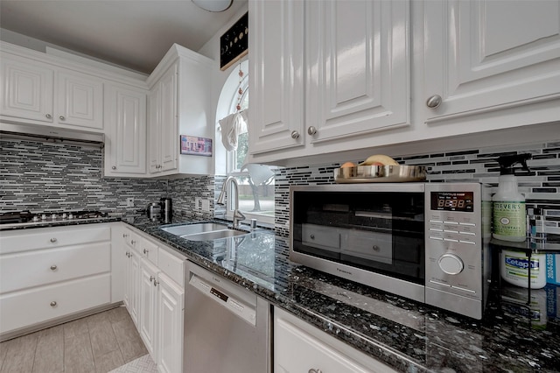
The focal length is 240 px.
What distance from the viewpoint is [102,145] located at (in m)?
2.44

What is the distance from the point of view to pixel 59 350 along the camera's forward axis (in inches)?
66.0

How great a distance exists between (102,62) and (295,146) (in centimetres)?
289

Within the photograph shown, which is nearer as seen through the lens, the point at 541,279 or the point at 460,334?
the point at 460,334

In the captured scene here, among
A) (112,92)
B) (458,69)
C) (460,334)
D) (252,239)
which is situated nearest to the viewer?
(460,334)

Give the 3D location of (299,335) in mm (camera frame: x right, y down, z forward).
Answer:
(51, 387, 613)

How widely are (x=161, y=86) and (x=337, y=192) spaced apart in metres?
2.25

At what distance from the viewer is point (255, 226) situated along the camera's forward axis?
1.71 m

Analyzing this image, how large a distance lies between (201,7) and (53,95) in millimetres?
1551

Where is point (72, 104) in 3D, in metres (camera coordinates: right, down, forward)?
(-1.94, -0.76, 2.20)

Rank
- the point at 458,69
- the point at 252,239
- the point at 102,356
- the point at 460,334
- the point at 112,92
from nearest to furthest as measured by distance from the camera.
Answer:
1. the point at 460,334
2. the point at 458,69
3. the point at 252,239
4. the point at 102,356
5. the point at 112,92

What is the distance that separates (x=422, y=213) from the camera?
1.90 ft

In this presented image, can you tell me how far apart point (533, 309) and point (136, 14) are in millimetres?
2822

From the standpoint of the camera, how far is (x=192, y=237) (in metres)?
1.68

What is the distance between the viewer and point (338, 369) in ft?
1.74

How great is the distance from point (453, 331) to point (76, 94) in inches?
121

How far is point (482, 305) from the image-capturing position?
503 mm

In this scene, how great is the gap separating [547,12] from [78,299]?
3.09 metres

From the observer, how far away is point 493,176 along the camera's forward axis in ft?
2.57

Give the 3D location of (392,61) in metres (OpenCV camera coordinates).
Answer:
(0.33, -0.37, 0.70)

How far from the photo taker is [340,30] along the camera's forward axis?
827 mm

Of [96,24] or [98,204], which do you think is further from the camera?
[98,204]

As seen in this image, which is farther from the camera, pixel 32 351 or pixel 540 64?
pixel 32 351
